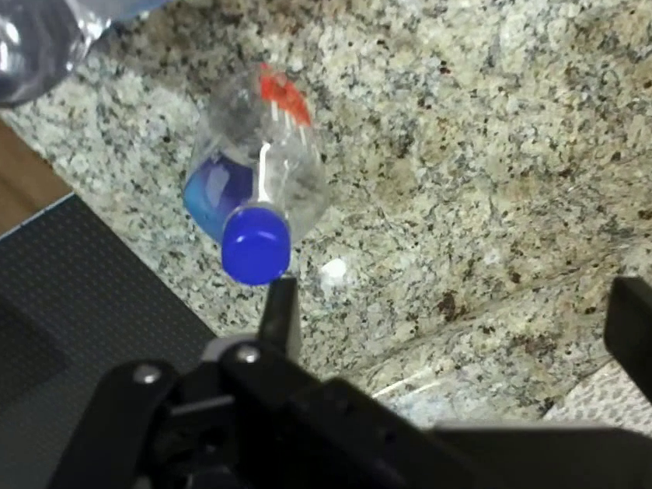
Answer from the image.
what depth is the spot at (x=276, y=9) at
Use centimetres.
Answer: Approx. 36.2 centimetres
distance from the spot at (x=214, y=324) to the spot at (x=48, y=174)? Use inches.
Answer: Approx. 39.3 inches
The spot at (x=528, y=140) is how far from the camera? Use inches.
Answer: Approx. 16.8 inches
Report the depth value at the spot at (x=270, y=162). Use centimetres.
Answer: Approx. 27.3 centimetres
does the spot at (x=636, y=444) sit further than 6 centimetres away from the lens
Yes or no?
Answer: Yes
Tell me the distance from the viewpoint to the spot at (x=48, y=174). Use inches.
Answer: Approx. 51.8 inches
